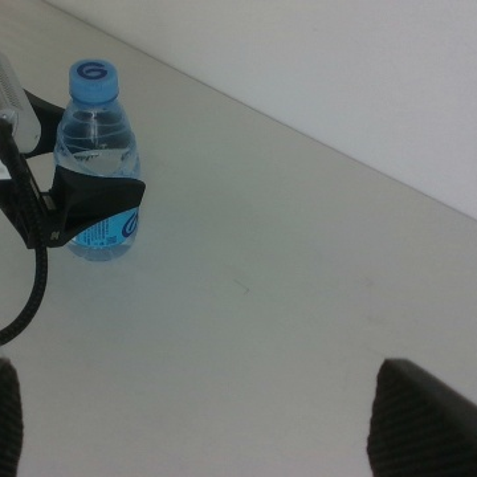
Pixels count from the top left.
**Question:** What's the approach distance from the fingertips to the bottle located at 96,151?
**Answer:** 12.2 in.

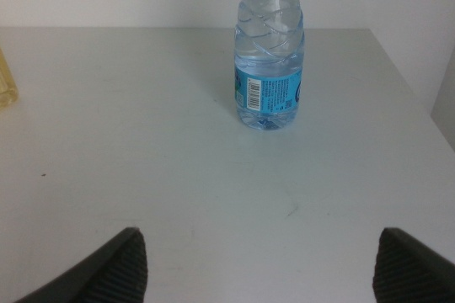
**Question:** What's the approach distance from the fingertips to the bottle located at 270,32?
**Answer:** 9.2 in.

